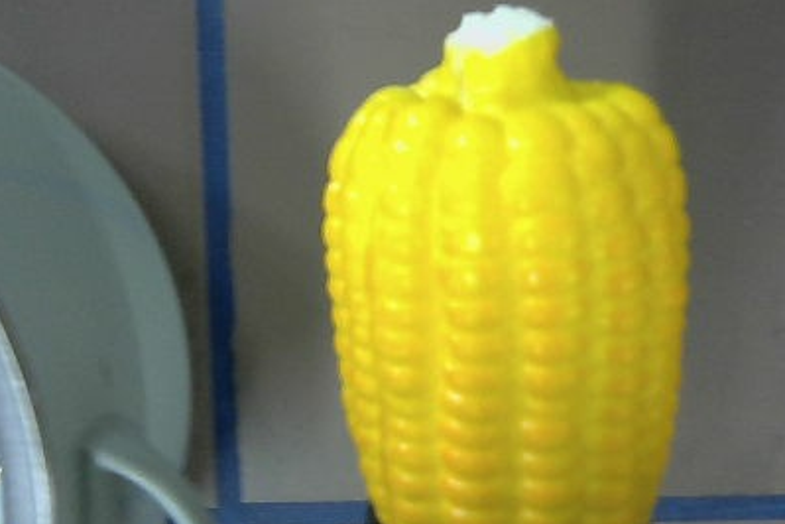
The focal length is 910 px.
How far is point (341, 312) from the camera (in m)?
0.119
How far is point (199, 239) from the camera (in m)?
0.335
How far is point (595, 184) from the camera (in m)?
0.105
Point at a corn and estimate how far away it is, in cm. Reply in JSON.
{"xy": [504, 196], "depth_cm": 10.4}
